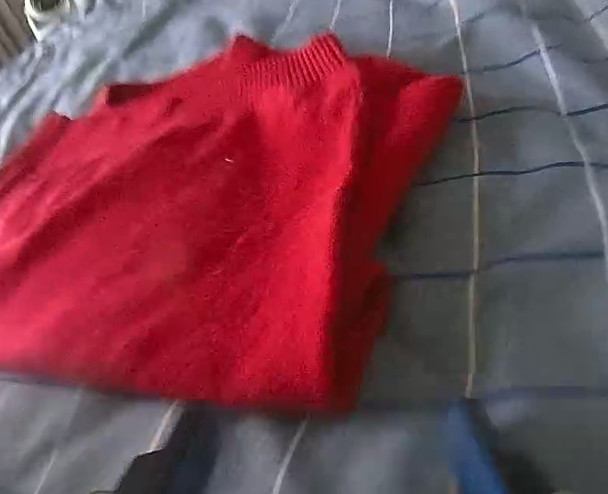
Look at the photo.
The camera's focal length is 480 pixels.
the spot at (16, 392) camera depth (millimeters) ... 185
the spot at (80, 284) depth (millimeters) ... 199
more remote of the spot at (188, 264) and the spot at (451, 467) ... spot at (188, 264)
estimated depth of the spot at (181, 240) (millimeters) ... 198
